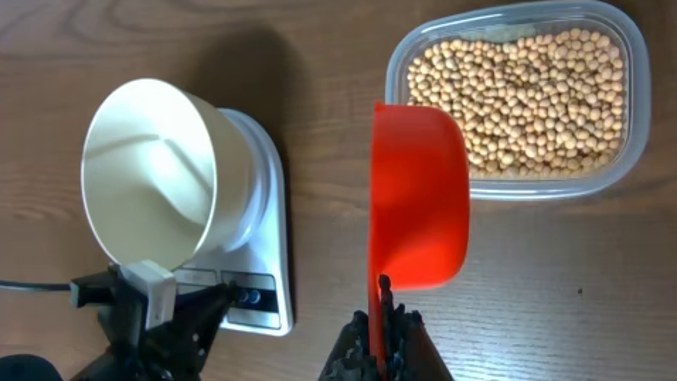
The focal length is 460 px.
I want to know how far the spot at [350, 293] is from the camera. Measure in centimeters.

Approx. 42.2 cm.

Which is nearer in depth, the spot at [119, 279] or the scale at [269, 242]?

The spot at [119, 279].

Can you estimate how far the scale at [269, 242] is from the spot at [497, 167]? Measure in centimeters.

Approx. 23.1 cm.

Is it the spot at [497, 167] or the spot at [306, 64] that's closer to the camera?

The spot at [497, 167].

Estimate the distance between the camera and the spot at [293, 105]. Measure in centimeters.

Approx. 44.7 cm.

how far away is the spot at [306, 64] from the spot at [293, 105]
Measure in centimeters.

Approx. 4.1 cm.

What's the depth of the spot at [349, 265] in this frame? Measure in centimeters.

Approx. 42.2 cm.

